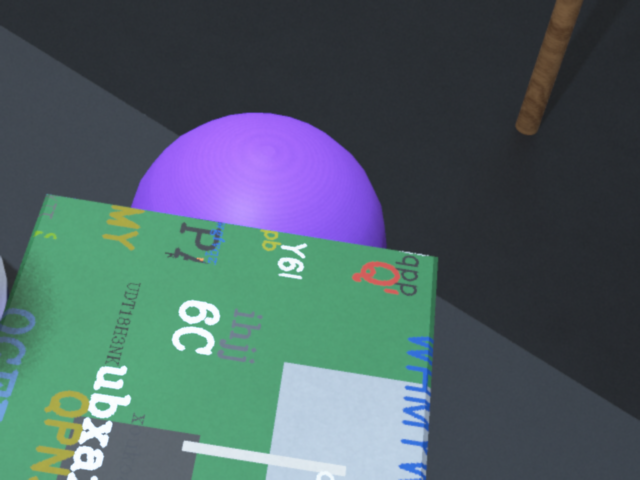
Q: Based on this photo, what's the distance between the point at <110, 156> and the point at <129, 187>, in millimetres? Return JSON.
A: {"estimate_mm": 16}
Q: Report the depth value at the point at <129, 187>. Give it in millimetres. Return JSON.
A: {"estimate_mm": 400}
Q: depth of the point at <463, 155>
Give it in millimetres. Return JSON.
A: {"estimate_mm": 1418}
Q: From the viewpoint of this shot, is the point at <617, 3> under 4000 millimetres away? Return JSON.
A: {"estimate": true}
Q: Guess how far the point at <314, 450> is from the lens. Give it in millimetres. Return JSON.
A: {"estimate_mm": 158}
Q: Distance from the point at <282, 36> to the point at <314, 450>, in millimetres? Return JSON.
A: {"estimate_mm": 1396}
Q: does the point at <110, 156> sit closer to the lens than the point at <18, 379> does
Return JSON.
A: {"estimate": false}
Q: What's the range from the camera to the point at <282, 36>, in millimetres? Return JSON.
A: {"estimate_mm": 1524}
